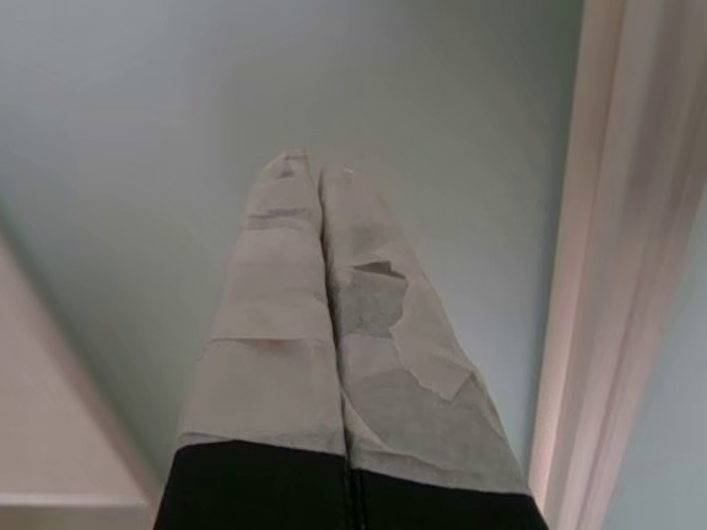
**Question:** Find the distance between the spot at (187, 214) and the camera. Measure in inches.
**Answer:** 8.5

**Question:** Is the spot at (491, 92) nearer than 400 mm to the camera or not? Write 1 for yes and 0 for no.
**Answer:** 1

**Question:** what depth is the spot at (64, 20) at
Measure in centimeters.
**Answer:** 16.8

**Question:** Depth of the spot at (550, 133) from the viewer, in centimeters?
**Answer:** 18.9

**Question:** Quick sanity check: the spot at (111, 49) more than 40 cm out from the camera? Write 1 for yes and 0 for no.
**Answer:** 0

